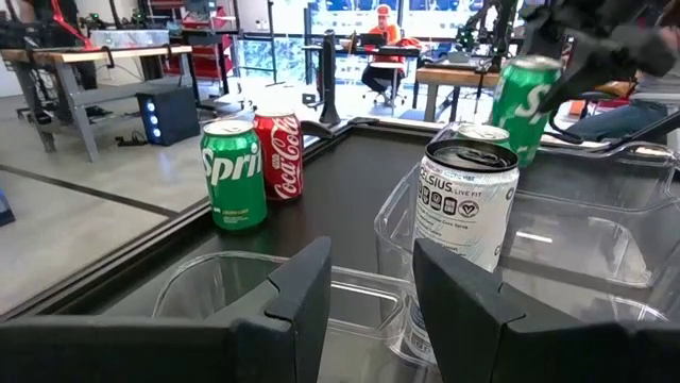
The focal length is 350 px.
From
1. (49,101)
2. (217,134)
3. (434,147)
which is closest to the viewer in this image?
(434,147)

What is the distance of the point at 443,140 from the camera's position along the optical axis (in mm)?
236

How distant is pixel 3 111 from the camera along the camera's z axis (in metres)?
5.09

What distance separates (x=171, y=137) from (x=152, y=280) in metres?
4.02

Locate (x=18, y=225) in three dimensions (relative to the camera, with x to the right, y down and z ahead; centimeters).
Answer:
(-223.0, 20.2, 233.5)

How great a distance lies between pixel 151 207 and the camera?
2573mm

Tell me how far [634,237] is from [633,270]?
0.170 feet

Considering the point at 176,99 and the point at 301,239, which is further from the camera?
the point at 176,99

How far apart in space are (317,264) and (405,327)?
0.21m

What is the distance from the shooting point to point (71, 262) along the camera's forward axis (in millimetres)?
1949

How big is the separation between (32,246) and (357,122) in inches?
92.92

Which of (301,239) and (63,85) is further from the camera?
(63,85)

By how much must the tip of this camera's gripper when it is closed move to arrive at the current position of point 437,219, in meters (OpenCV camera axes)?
(0.048, -0.004, 0.104)

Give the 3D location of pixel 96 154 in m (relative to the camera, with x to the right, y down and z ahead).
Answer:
(-2.566, -0.421, 3.530)

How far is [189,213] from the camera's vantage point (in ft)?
1.48

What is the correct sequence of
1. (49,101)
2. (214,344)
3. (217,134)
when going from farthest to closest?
(49,101), (217,134), (214,344)

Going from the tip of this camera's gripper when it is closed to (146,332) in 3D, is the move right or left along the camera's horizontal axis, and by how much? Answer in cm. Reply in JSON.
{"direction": "left", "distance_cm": 3.0}

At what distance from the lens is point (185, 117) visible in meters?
3.98

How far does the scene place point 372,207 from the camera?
1.651ft

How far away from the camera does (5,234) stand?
2236mm

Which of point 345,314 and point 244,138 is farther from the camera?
point 244,138

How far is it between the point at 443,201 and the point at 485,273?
131 millimetres

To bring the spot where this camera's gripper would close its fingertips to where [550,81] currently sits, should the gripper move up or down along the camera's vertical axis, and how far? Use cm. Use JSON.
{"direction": "up", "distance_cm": 14.1}

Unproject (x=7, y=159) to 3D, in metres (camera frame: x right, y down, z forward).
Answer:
(-3.478, -0.377, 3.529)

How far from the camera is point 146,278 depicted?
36.6 centimetres

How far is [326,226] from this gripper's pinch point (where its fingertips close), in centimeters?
35.4

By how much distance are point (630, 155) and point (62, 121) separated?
15.803 feet
